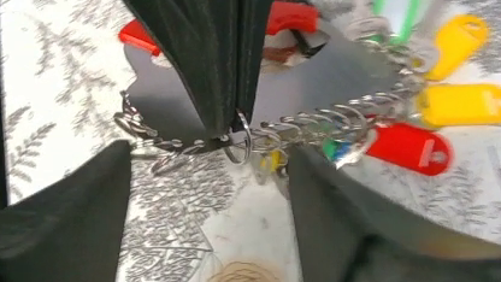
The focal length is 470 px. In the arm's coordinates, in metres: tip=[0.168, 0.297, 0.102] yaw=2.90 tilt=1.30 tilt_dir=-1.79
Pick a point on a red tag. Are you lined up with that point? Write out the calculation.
Red tag: pixel (419, 150)
Where the gripper would land, going straight down: (231, 208)
Error right in the picture ≈ 0.091 m
Error up in the picture ≈ 0.022 m
Picture right, in the arm's axes = (cos(yaw), sin(yaw)) = (cos(2.90), sin(2.90)) = (-0.971, 0.239)
Picture up, in the arm's axes = (-sin(yaw), cos(yaw)) = (-0.239, -0.971)
Move = error right × picture right + error up × picture up = 0.091 × (-0.971, 0.239) + 0.022 × (-0.239, -0.971) = (-0.094, 0.000) m
Goal = tip + move = (0.168, 0.297) + (-0.094, 0.000) = (0.074, 0.297) m
Distance to move = √((-0.094)² + 0.000²) = 0.094 m
Lined up (within 0.02 m)? 0.094 ≥ 0.02, so no
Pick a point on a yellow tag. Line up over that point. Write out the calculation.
Yellow tag: pixel (463, 35)
Where the gripper would land, going straight down: (231, 208)
Error right in the picture ≈ 0.119 m
Error up in the picture ≈ 0.078 m
Picture right, in the arm's axes = (cos(yaw), sin(yaw)) = (cos(2.90), sin(2.90)) = (-0.971, 0.239)
Picture up, in the arm's axes = (-sin(yaw), cos(yaw)) = (-0.239, -0.971)
Move = error right × picture right + error up × picture up = 0.119 × (-0.971, 0.239) + 0.078 × (-0.239, -0.971) = (-0.134, -0.047) m
Goal = tip + move = (0.168, 0.297) + (-0.134, -0.047) = (0.034, 0.250) m
Distance to move = √((-0.134)² + (-0.047)²) = 0.142 m
Lined up already (within 0.02 m)? 0.142 ≥ 0.02, so no
